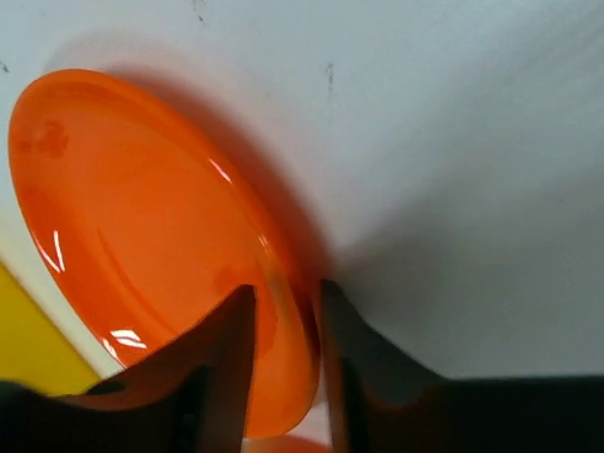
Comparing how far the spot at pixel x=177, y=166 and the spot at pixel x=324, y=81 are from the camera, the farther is the spot at pixel x=177, y=166.
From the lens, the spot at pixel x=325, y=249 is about 14.1 cm away.
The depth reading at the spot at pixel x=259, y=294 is 15.5 cm.
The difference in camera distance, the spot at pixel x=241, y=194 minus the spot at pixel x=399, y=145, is 2.2 cm.
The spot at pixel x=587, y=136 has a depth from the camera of 8.9 cm.
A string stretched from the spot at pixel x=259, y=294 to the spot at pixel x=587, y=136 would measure 10.1 cm.
